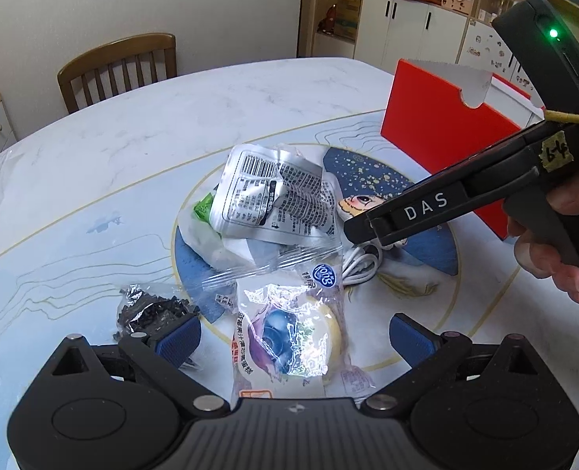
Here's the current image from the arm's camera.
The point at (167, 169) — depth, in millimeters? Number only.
286
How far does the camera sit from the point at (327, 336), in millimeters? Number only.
129
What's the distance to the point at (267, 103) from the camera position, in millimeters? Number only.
398
